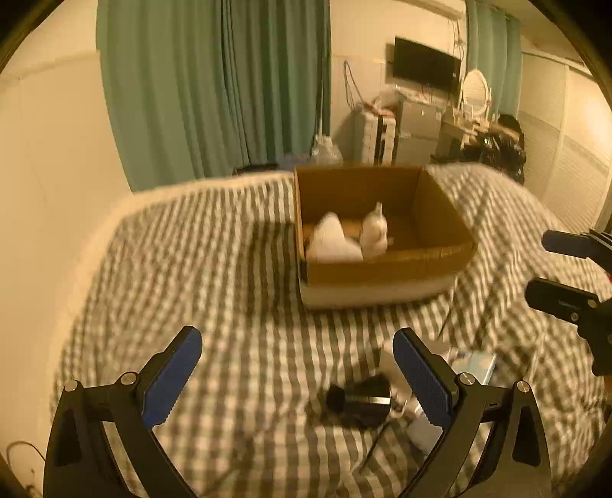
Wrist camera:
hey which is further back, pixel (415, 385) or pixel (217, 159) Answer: Pixel (217, 159).
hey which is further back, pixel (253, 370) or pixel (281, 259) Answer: Pixel (281, 259).
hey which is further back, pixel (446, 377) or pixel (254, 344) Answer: Pixel (254, 344).
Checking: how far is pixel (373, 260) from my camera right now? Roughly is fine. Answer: Around 228mm.
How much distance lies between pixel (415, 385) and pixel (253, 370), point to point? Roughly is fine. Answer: Around 182mm.
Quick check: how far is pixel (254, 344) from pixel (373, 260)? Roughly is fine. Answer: Around 156mm.
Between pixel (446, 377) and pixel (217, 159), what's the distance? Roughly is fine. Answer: Around 1663mm.
